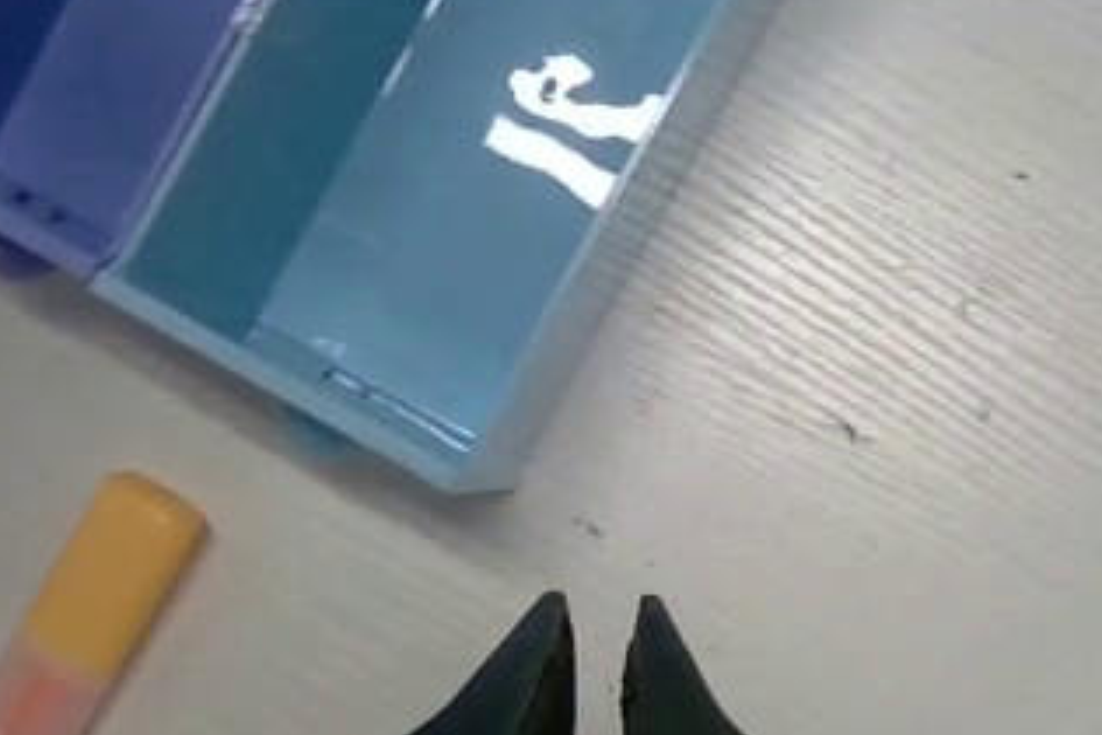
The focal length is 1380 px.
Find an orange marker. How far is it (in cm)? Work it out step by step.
Position in the image: (138, 540)
Opposite edges: (8, 649), (99, 703)
Size in the image = √((99 - 8)² + (703 - 649)²) = 106 px
Real size ≈ 2.2 cm
Depth = focal length × real size / size in the image = 1380 × 2.2 / 106 = 28.6 cm
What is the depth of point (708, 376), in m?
0.309
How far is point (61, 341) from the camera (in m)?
0.314
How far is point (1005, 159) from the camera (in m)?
0.307
